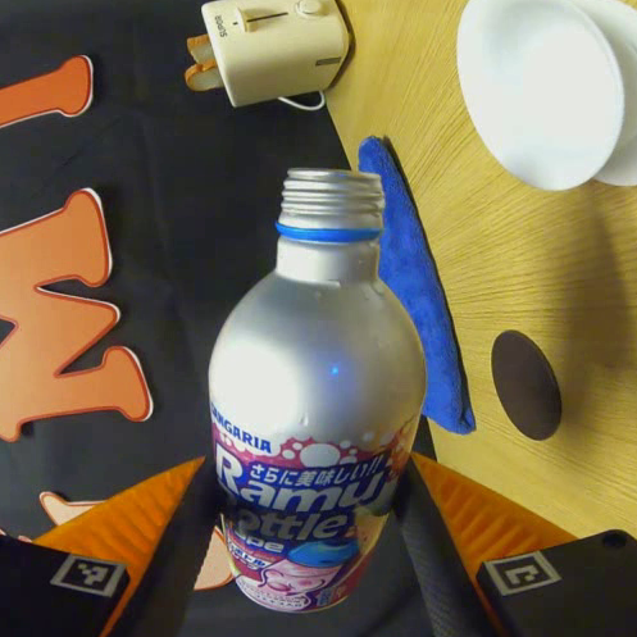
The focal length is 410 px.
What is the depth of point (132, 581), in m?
0.063
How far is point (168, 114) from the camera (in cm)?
54.2
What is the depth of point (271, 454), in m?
0.089
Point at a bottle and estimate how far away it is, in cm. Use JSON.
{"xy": [317, 374], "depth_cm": 8.7}
